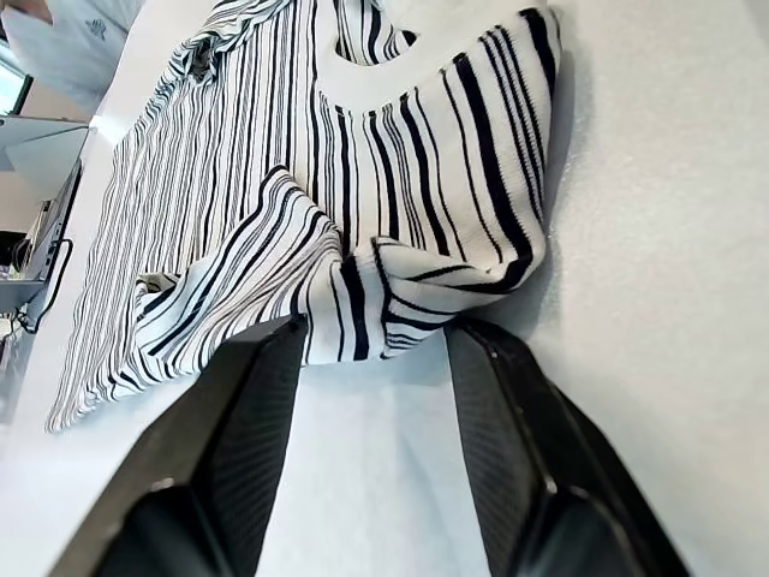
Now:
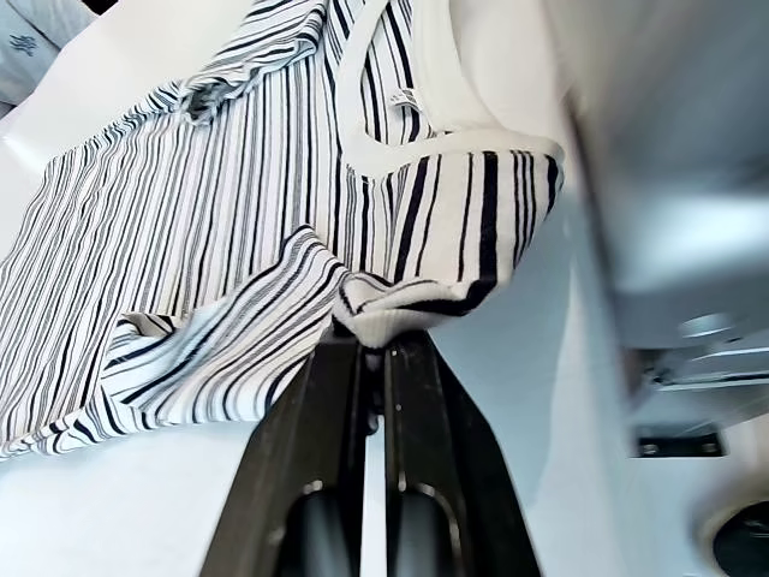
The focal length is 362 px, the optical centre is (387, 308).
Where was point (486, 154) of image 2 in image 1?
moved
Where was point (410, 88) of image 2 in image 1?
out of view
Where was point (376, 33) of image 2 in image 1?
out of view
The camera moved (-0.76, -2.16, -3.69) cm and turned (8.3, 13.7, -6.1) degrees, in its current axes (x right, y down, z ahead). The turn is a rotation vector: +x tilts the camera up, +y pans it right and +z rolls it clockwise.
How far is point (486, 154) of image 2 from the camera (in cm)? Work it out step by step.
In image 1: it moved, so can't triangulate
Depth ≈ 11.8 cm
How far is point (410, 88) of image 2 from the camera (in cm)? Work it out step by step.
In image 1: out of view, so can't triangulate
Depth ≈ 20.2 cm
